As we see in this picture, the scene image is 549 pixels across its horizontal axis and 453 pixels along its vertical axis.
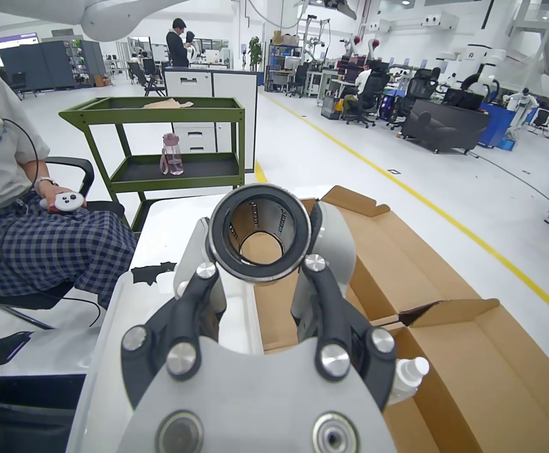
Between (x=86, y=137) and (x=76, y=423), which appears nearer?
(x=76, y=423)

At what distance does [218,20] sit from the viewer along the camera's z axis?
203.21 inches

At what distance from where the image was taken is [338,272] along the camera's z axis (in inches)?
3.89

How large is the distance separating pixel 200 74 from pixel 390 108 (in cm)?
417.0

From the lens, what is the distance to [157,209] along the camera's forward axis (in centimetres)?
59.4

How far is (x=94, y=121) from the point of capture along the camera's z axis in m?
0.78

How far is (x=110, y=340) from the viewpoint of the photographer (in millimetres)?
251

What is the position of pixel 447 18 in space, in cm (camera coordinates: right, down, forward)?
(421.5, -466.5, 406.9)

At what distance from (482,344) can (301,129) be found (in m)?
3.51

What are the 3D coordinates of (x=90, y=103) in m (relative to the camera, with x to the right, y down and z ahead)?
(-0.805, -0.530, 0.886)

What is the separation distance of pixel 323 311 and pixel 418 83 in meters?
4.86

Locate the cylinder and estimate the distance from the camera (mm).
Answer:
(300, 232), 104 mm

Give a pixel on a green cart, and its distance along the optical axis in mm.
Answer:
(171,112), 808 mm

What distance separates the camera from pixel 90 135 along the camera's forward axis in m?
0.81

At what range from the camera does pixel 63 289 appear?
0.54 meters

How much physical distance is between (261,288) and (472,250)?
5.838 feet

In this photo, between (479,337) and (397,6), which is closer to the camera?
(479,337)

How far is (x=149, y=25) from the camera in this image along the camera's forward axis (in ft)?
16.21

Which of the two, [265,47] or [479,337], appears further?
[265,47]
